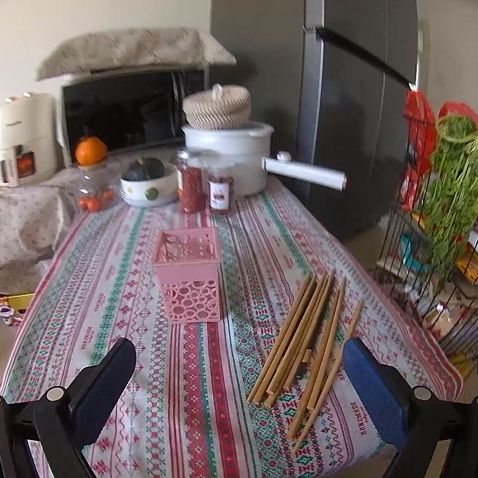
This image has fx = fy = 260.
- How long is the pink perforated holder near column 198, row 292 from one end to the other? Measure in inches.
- Around 4.6 inches.
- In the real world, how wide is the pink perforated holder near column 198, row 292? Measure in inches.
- Around 2.6 inches.
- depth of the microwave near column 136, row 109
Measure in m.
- Around 0.584 metres.
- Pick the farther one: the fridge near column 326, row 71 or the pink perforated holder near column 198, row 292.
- The fridge.
